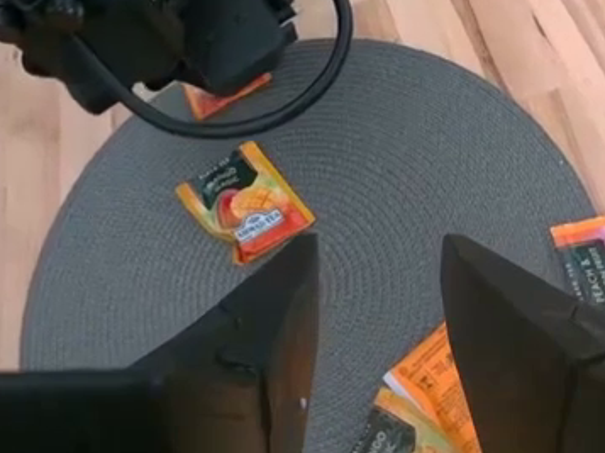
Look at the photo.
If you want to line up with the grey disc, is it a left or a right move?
Right, that's it.
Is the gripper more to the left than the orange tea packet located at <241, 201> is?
no
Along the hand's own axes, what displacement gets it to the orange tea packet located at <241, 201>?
Go 7.0 cm left, 9.4 cm down and 23.4 cm forward.
